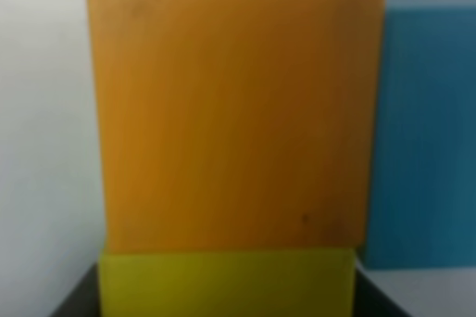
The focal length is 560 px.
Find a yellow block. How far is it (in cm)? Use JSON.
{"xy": [228, 307], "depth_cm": 10.9}
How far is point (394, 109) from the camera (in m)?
0.102
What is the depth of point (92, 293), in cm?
11.4
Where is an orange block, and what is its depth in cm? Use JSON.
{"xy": [233, 107], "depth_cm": 9.7}
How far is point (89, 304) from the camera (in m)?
0.111
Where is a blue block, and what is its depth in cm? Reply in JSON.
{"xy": [429, 135], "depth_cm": 10.3}
